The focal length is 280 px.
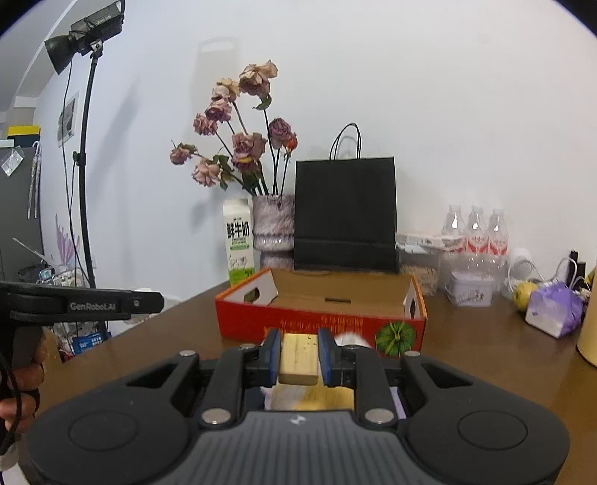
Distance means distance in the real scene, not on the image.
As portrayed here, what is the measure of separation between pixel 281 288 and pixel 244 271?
0.470 feet

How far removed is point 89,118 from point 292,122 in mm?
1381

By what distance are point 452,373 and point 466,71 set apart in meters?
0.830

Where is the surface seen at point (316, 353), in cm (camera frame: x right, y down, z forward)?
(0.7, 3.6, 11.3)

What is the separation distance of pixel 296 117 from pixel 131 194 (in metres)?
0.837

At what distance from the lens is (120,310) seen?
0.506ft

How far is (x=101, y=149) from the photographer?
1105 mm

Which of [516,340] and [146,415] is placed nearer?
[146,415]

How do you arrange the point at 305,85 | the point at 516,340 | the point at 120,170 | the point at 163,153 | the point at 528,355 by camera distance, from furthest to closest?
1. the point at 120,170
2. the point at 163,153
3. the point at 305,85
4. the point at 516,340
5. the point at 528,355

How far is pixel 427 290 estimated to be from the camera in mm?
611

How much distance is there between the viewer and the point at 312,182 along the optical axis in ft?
2.159

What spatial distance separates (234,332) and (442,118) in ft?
2.332

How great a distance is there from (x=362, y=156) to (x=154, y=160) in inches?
32.54

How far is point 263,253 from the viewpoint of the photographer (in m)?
0.748

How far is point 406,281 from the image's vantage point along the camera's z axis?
0.552 m

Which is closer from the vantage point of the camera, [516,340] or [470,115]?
[516,340]

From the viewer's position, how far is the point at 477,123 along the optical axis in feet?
1.783

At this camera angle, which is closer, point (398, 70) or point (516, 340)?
point (516, 340)

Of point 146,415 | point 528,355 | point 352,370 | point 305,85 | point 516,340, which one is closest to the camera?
point 146,415

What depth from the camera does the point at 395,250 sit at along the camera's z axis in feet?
1.999

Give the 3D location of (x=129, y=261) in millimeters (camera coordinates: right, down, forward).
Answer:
(-821, -38, 1164)

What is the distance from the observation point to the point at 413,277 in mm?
526

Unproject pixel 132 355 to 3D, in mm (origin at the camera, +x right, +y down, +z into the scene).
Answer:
(-274, 143, 381)
